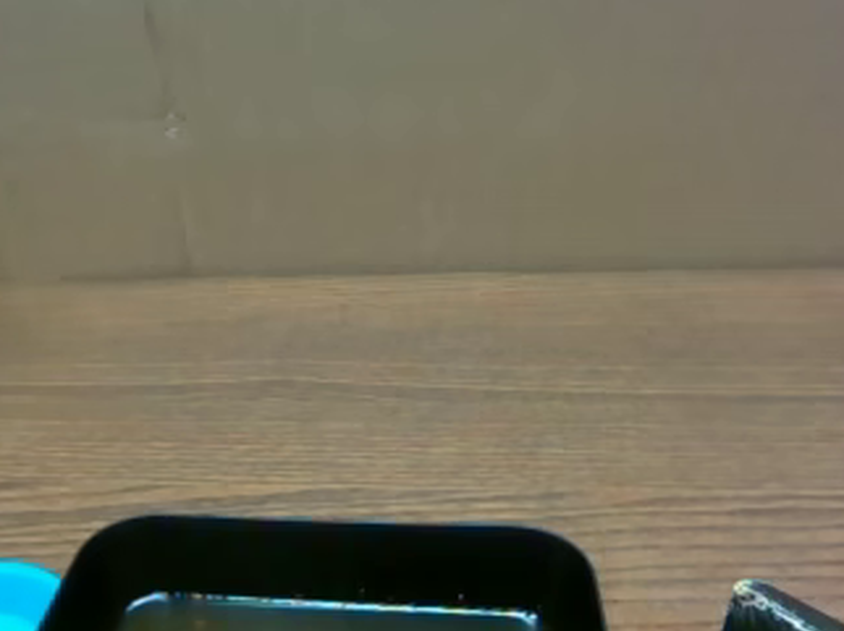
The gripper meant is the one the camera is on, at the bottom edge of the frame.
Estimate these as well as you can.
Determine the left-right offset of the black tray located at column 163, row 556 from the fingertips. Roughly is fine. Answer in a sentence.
The side-to-side move that centers the gripper on the black tray located at column 163, row 556 is 2 inches left.
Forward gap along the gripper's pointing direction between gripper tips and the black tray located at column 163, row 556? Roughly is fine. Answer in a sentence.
The along-axis distance from the fingertips to the black tray located at column 163, row 556 works out to 8 inches.
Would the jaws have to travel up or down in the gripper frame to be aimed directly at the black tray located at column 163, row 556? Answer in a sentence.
To aim directly at the black tray located at column 163, row 556, the end effector must shift, in its own frame, down.
